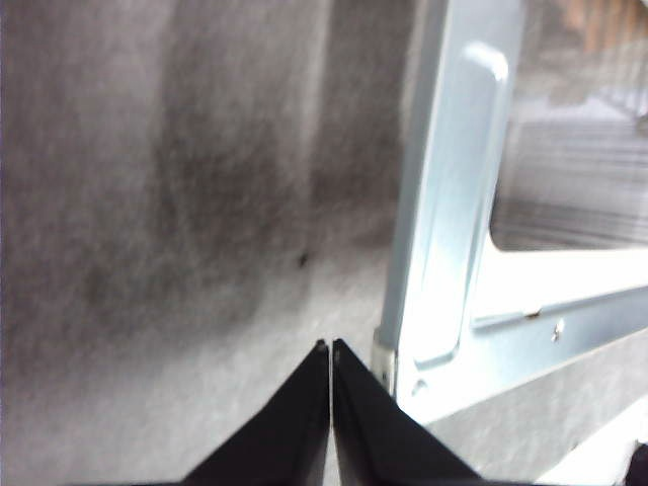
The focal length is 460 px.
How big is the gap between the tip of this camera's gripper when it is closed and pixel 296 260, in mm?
29

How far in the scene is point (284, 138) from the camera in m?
0.122

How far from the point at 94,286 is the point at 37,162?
2.8cm

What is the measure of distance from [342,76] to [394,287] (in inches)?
2.54

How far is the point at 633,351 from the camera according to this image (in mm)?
398

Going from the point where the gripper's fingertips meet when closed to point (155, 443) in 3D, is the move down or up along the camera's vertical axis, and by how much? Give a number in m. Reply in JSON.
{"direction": "down", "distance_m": 0.021}

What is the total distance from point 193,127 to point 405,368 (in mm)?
73

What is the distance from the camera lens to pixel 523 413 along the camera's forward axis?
0.894 feet

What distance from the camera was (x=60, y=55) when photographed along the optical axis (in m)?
0.087

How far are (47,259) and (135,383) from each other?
0.120ft

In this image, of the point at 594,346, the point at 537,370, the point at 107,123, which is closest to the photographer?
the point at 107,123

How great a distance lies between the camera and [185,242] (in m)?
0.111

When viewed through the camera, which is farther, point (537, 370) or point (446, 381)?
point (537, 370)

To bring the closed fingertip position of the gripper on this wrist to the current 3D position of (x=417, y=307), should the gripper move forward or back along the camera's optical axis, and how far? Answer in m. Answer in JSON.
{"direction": "back", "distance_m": 0.021}

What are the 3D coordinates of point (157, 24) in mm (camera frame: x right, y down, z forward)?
(-36, -46, 96)

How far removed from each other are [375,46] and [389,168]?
0.122 feet

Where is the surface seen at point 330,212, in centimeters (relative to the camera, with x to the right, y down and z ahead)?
(0.0, -0.9, 13.8)

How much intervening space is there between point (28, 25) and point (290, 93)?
0.190ft

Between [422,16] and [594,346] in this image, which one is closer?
[422,16]

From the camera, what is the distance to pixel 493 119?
0.351 feet

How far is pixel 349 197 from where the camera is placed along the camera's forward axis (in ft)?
0.465

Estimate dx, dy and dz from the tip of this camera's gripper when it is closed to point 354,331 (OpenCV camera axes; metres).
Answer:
(0.007, 0.000, 0.033)

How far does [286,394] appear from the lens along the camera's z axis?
0.298 ft

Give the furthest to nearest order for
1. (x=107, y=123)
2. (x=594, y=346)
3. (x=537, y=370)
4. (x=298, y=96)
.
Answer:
(x=594, y=346)
(x=537, y=370)
(x=298, y=96)
(x=107, y=123)

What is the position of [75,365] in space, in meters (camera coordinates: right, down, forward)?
(-0.056, 0.027, 0.101)

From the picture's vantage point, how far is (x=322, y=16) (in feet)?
0.399

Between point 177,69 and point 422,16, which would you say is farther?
point 422,16
